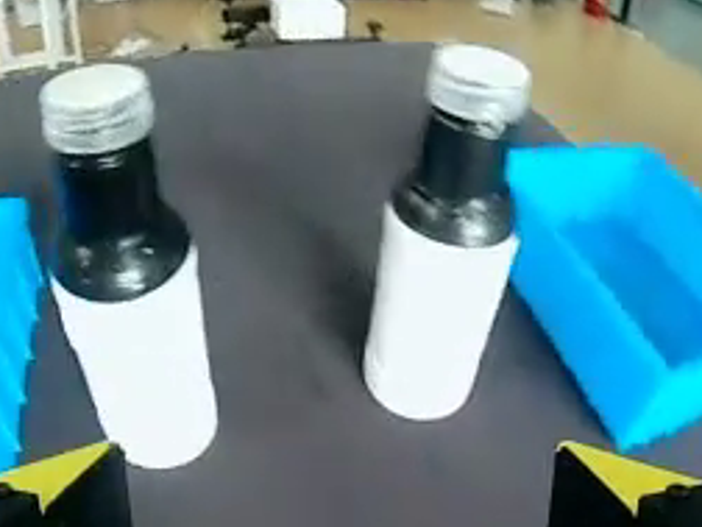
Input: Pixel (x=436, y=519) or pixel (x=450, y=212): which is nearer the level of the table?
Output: pixel (x=436, y=519)
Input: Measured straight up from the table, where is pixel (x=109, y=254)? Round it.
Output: 14 cm
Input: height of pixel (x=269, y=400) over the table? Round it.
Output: 0 cm
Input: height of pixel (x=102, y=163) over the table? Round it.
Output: 18 cm
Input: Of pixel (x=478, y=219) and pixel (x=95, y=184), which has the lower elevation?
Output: pixel (x=478, y=219)
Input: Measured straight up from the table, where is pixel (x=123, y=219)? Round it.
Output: 15 cm
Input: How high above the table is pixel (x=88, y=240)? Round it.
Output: 14 cm
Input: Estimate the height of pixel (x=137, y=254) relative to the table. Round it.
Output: 14 cm
